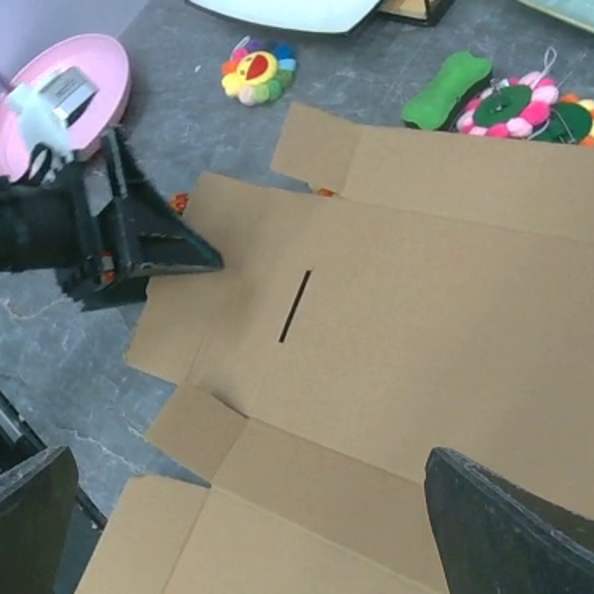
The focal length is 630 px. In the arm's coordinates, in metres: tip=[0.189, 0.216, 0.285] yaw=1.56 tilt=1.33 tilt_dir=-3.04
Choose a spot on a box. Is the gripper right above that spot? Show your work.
Box: at (527, 306)
Going straight down, the gripper lands at: (436, 584)
Offset right in the picture ≈ 0.082 m
Offset up in the picture ≈ 0.171 m
Picture right, in the arm's axes = (cos(yaw), sin(yaw)) = (cos(1.56), sin(1.56)) = (0.011, 1.000)
Picture up, in the arm's axes = (-sin(yaw), cos(yaw)) = (-1.000, 0.011)
Move = offset right · picture right + offset up · picture up = 0.082 · (0.011, 1.000) + 0.171 · (-1.000, 0.011) = (-0.170, 0.084) m
Target = tip + move = (0.189, 0.216) + (-0.170, 0.084) = (0.019, 0.300) m
Distance to move = √((-0.170)² + 0.084²) = 0.190 m
Lined up (within 0.02 m)? 0.190 ≥ 0.02, so no
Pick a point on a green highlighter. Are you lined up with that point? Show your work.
Green highlighter: at (463, 74)
Going straight down, the gripper lands at: (436, 584)
Offset right in the picture ≈ 0.073 m
Offset up in the picture ≈ 0.368 m
Picture right, in the arm's axes = (cos(yaw), sin(yaw)) = (cos(1.56), sin(1.56)) = (0.011, 1.000)
Picture up, in the arm's axes = (-sin(yaw), cos(yaw)) = (-1.000, 0.011)
Move = offset right · picture right + offset up · picture up = 0.073 · (0.011, 1.000) + 0.368 · (-1.000, 0.011) = (-0.367, 0.077) m
Target = tip + move = (0.189, 0.216) + (-0.367, 0.077) = (-0.178, 0.293) m
Distance to move = √((-0.367)² + 0.077²) = 0.375 m
Lined up (within 0.02 m)? 0.375 ≥ 0.02, so no
